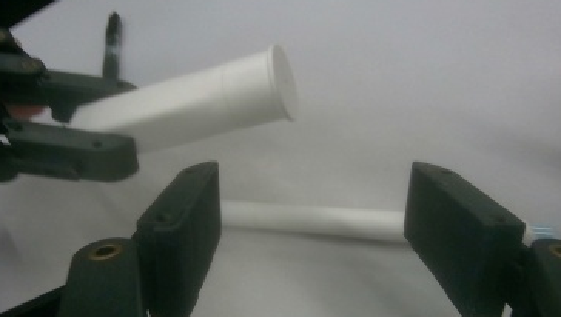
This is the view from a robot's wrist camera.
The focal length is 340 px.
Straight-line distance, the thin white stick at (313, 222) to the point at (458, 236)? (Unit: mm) Around 89 mm.
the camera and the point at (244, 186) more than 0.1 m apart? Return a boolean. true
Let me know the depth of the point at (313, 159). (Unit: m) It's roughly 0.185 m from the lens.
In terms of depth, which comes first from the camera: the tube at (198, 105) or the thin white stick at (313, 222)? Closer: the tube
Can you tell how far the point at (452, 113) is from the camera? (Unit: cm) 18.0 cm from the camera.
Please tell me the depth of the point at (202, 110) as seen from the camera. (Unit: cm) Somewhere near 11.7 cm.
